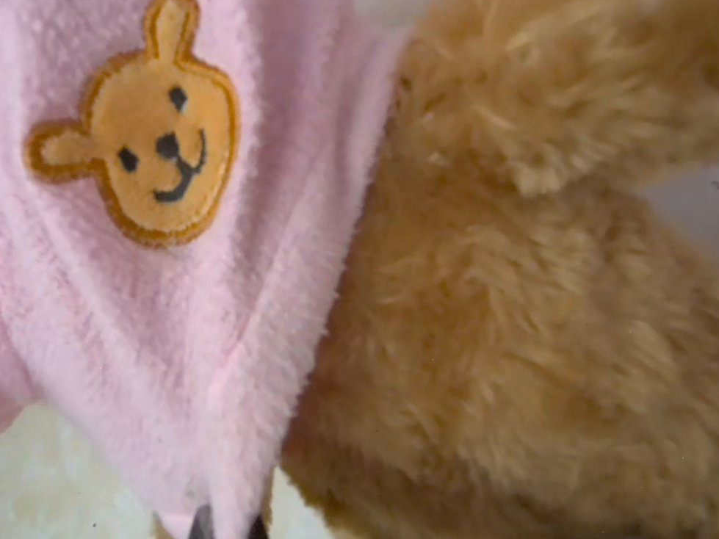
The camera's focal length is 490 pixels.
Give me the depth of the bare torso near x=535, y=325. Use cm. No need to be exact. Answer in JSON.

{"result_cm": 9}

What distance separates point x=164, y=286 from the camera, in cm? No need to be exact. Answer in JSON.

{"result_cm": 8}

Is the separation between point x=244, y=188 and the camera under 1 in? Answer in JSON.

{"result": false}

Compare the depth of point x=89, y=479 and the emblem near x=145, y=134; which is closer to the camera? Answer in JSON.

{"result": "emblem near x=145, y=134"}

